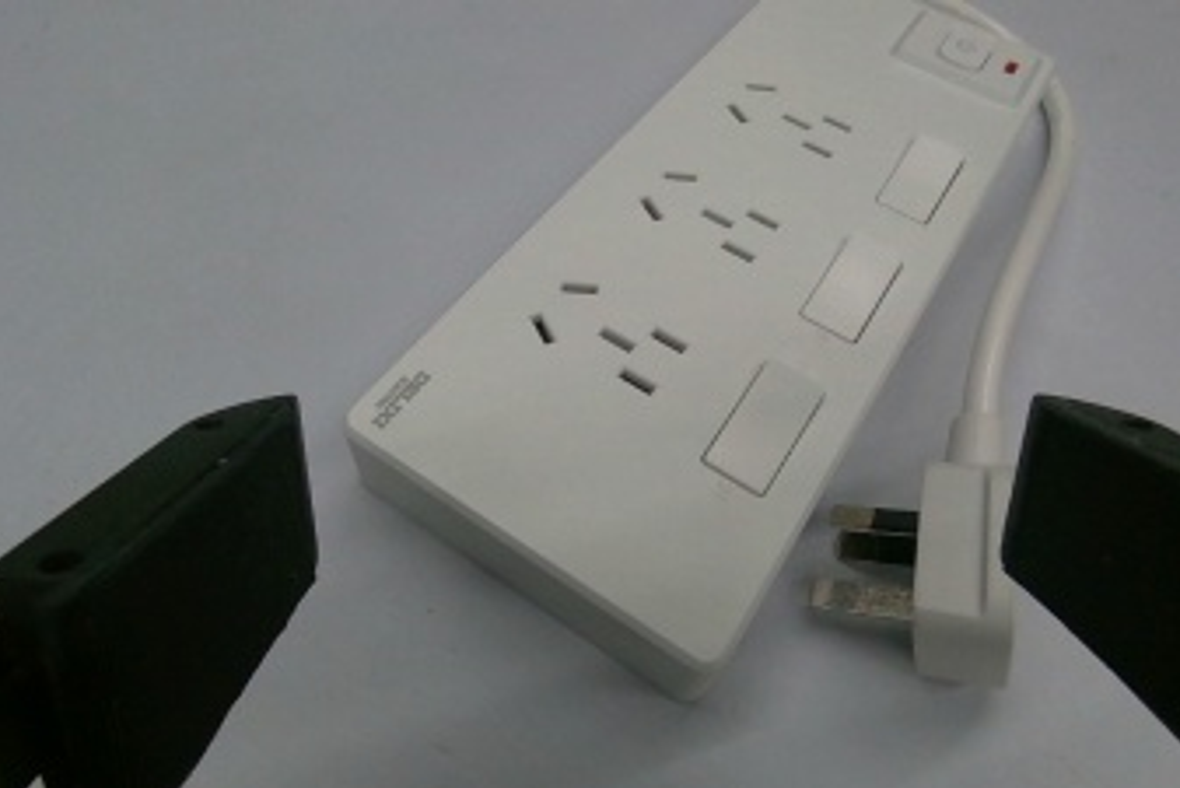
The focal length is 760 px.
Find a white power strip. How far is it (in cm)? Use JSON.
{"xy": [607, 429], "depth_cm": 15.1}
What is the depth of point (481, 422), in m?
0.150
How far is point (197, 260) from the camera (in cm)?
19.7
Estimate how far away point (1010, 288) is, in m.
0.177
